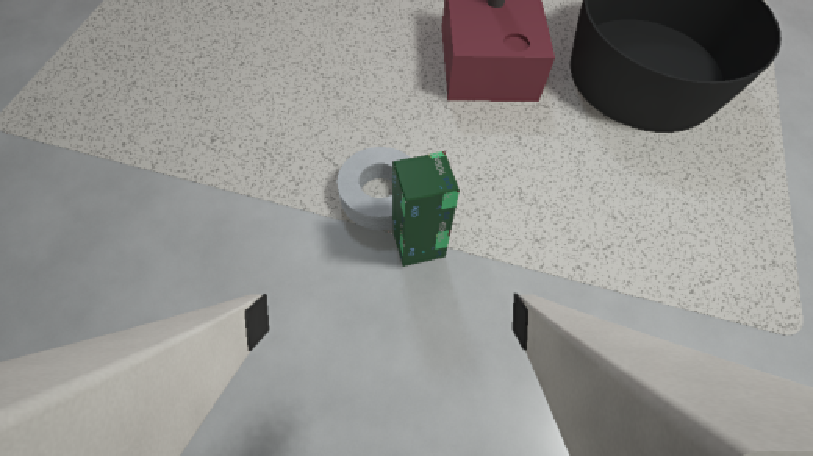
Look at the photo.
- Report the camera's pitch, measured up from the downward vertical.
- Roughly 31°.
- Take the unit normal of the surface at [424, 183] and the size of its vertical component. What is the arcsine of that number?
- Roughly 90°.
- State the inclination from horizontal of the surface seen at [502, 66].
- Roughly 90°.
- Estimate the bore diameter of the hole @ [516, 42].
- Roughly 2.2 cm.
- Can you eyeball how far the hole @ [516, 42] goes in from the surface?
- Roughly 0.4 cm.
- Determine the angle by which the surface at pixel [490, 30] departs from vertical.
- Roughly 90°.
